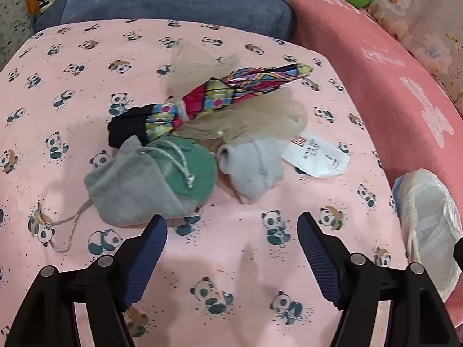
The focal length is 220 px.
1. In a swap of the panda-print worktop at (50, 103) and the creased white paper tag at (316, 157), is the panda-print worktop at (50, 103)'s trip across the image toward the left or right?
right
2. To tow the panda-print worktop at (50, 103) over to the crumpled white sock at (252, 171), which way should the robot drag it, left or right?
right
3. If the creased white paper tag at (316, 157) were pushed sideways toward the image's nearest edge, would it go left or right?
right
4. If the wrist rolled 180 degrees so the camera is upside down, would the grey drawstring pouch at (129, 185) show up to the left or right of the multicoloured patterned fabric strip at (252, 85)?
right
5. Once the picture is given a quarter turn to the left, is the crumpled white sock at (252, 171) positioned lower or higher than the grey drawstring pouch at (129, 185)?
higher
